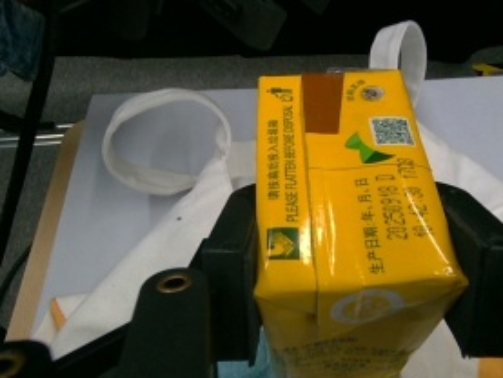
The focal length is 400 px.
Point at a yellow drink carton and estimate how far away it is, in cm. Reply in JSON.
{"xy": [362, 282], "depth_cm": 6.7}
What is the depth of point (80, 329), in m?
0.154
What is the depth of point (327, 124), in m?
0.089
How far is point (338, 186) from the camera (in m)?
0.078
